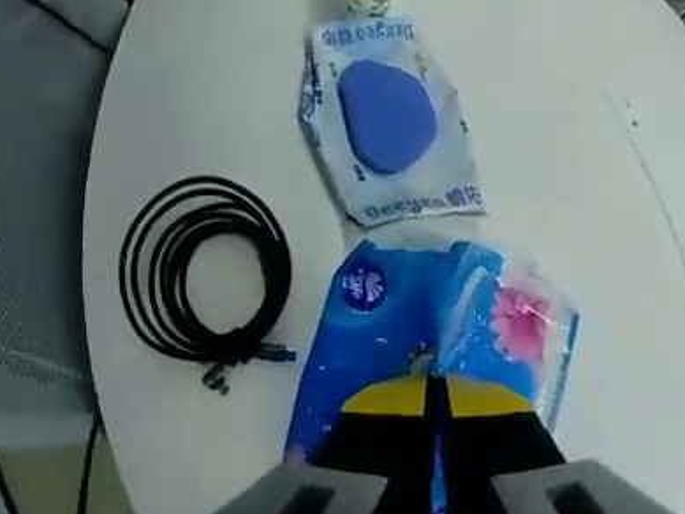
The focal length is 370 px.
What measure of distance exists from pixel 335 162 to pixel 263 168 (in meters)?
0.056

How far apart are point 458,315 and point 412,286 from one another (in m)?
0.024

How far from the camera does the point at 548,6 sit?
39.6 cm

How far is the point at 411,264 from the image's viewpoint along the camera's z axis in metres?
0.134

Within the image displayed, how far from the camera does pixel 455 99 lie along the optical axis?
0.294 m

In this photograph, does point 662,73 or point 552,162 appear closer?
point 552,162

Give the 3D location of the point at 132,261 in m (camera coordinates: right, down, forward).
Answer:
(-0.139, 0.007, 0.217)

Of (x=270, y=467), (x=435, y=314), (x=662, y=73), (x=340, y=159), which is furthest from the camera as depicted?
(x=662, y=73)

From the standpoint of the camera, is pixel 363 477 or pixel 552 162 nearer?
pixel 363 477

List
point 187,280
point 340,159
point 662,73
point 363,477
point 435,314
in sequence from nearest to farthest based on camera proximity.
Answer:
point 363,477
point 435,314
point 187,280
point 340,159
point 662,73

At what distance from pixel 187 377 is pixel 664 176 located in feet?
1.747

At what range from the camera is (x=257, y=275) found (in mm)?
252

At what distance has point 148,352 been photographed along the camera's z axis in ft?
0.748

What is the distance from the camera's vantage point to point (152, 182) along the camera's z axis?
0.862 ft

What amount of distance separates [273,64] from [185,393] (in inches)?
10.96

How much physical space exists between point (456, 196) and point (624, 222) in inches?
7.77

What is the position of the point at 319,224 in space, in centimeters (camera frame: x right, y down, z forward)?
(-1.7, -2.3, 26.6)

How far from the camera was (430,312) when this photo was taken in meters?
0.120

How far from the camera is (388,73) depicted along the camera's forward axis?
29.6 cm

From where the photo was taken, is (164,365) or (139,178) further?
(139,178)

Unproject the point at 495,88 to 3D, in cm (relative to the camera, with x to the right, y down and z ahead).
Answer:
(15.0, -17.1, 32.5)

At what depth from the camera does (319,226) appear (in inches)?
10.47

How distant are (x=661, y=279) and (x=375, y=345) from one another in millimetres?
341
